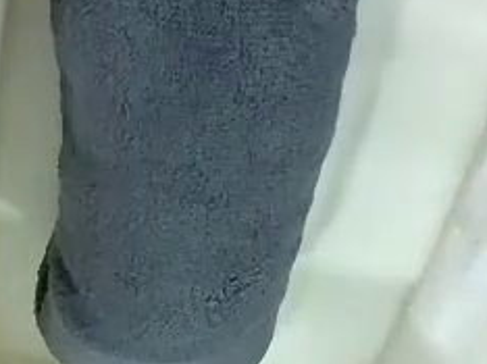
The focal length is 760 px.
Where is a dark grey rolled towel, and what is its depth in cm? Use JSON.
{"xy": [200, 71], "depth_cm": 17.0}
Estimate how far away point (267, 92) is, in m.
0.18
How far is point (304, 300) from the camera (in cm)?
31.8
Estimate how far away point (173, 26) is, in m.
0.16
